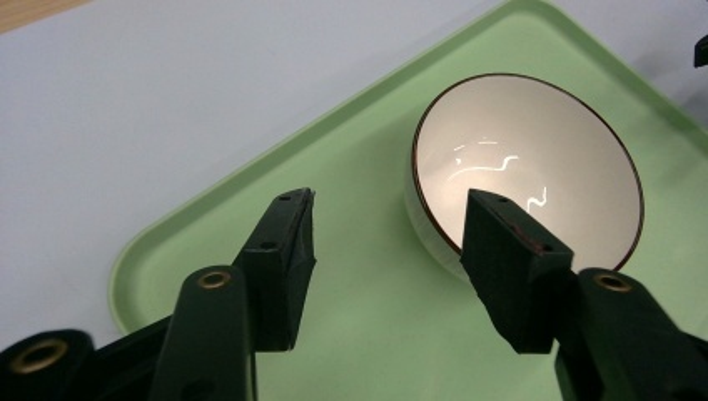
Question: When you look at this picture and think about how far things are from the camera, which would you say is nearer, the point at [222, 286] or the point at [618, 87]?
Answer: I'd say the point at [222, 286].

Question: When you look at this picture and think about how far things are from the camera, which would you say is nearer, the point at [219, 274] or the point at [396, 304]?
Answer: I'd say the point at [219, 274].

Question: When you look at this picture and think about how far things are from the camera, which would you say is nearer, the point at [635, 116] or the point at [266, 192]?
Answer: I'd say the point at [266, 192].

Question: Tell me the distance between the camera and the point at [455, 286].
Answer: Estimated at 26.4 cm.

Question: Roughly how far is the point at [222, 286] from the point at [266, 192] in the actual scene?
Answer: That's roughly 19.1 cm.

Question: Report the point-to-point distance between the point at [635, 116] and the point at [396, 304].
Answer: My estimate is 29.1 cm.

